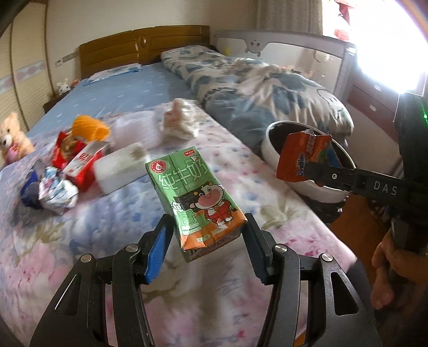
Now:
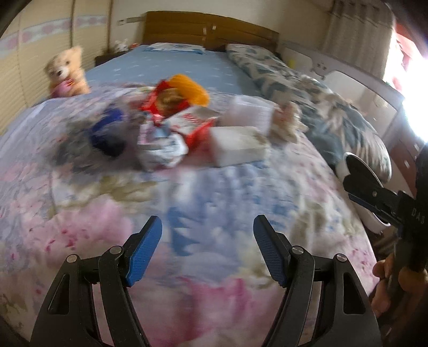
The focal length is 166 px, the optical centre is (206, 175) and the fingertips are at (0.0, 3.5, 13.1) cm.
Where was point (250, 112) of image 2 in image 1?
[130, 130]
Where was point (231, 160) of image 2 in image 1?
[112, 185]
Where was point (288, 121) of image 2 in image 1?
[180, 119]
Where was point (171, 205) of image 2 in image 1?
[71, 238]
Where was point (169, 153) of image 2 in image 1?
[62, 197]
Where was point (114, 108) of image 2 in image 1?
[32, 171]
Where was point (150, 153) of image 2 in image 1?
[49, 203]
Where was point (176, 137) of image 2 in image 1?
[65, 182]
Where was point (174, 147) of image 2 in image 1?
[64, 192]
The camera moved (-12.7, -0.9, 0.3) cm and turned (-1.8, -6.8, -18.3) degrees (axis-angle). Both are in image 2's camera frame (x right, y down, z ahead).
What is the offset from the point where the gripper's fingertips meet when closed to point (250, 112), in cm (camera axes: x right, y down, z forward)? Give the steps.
Same point in image 1: (130, 130)
Lens distortion: too large to triangulate
Estimated depth ≈ 23.4 cm
Right of the camera ≈ 6.8 cm
Down from the camera ≈ -9.6 cm
From the fingertips = (right, down, depth) - fingertips = (6.8, -9.6, 23.4) - (0.0, 3.5, 13.1) = (6.8, -13.1, 10.3) cm
Between the fingers? no
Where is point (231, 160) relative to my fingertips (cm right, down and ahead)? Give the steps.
Same point in image 1: (112, 185)
Lens distortion: too large to triangulate
Estimated depth ≈ 20.5 cm
Right of the camera = (x - centre x) * depth / focal length = (231 - 206) * 20.5 / 166 = 3.1 cm
Down from the camera = (y - centre y) * depth / focal length = (160 - 175) * 20.5 / 166 = -1.9 cm
From the fingertips = (right, down, depth) - fingertips = (3.1, -1.9, 20.5) - (0.0, 3.5, 13.1) = (3.1, -5.4, 7.4) cm
Between the fingers? no
